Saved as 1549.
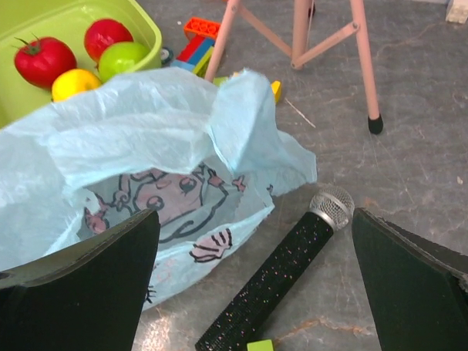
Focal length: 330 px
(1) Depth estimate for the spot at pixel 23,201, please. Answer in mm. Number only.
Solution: 317
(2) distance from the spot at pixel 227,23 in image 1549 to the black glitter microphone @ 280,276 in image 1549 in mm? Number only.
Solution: 306
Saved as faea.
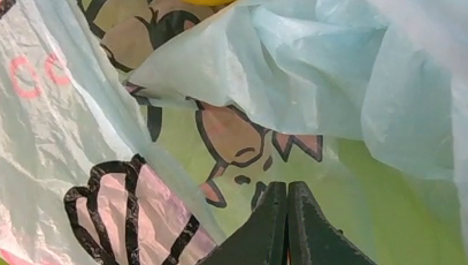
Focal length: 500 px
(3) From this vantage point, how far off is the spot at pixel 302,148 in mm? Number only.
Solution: 200
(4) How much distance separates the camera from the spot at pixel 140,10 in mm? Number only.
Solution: 219
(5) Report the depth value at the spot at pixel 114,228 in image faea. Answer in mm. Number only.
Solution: 177
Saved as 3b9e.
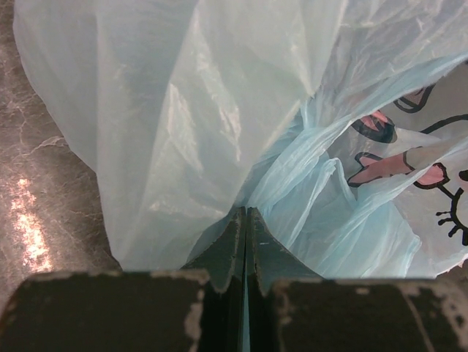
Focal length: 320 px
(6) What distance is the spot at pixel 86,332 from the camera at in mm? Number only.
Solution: 30
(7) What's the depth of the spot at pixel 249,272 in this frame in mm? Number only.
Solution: 80
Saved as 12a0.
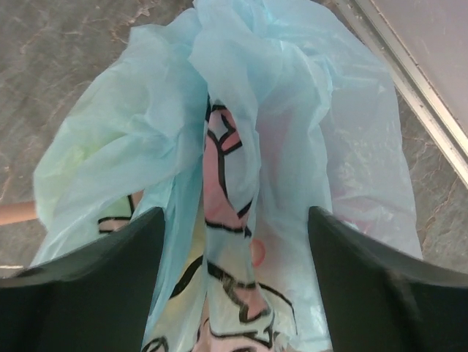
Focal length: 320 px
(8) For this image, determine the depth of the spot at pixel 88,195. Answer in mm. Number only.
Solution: 143
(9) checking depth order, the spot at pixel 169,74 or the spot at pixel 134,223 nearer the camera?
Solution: spot at pixel 134,223
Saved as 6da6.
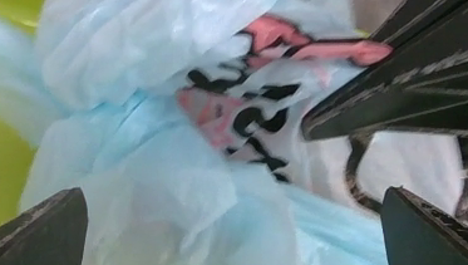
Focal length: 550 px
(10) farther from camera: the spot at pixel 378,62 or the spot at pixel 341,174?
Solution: spot at pixel 341,174
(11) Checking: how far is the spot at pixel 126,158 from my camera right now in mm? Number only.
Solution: 185
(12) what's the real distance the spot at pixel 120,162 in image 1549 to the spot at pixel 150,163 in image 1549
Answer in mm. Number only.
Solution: 23
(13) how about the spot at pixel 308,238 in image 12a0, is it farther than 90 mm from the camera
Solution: Yes
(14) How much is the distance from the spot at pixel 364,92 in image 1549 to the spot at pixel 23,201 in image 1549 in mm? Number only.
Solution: 455
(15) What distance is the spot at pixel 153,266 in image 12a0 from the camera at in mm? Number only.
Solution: 129
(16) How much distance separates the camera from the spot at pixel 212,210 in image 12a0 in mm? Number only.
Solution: 126
